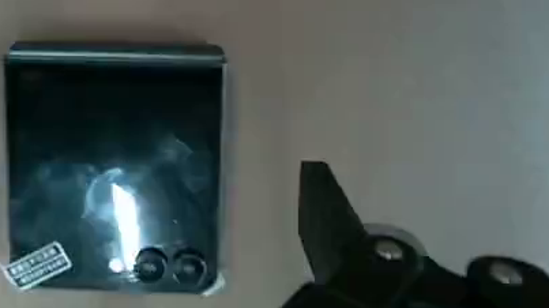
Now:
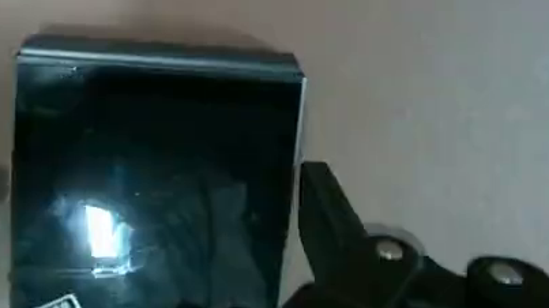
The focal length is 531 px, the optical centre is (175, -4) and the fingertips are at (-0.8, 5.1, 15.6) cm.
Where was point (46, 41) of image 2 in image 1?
[27, 45]
